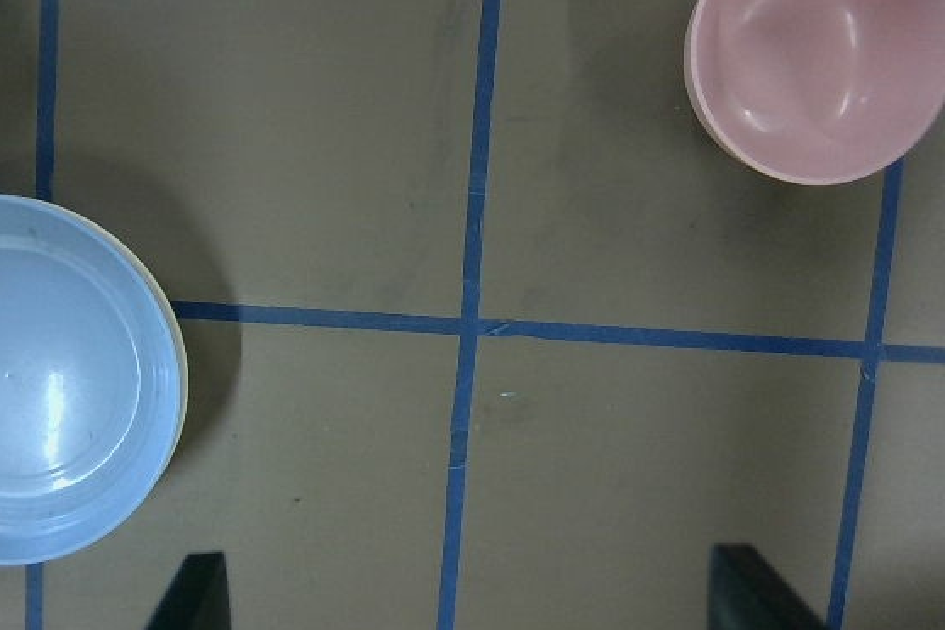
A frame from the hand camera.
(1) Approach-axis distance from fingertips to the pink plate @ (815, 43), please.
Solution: around 29.0 cm
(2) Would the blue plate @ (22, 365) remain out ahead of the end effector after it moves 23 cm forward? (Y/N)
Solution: Y
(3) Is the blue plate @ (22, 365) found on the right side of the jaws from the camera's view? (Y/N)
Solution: N
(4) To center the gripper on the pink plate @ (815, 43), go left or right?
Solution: right
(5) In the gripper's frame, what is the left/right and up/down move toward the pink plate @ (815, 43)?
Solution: right: 21.5 cm and up: 16.5 cm
